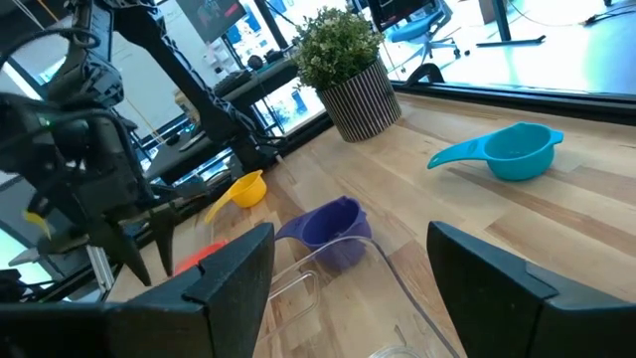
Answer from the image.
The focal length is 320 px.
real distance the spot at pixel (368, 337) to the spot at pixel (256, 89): 0.96 meters
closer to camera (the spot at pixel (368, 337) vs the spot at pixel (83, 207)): The spot at pixel (368, 337)
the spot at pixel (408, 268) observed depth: 0.31 meters
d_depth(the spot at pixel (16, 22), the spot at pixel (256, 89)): 1.17 meters
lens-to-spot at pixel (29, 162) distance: 0.31 meters
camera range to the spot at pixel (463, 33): 2.86 meters
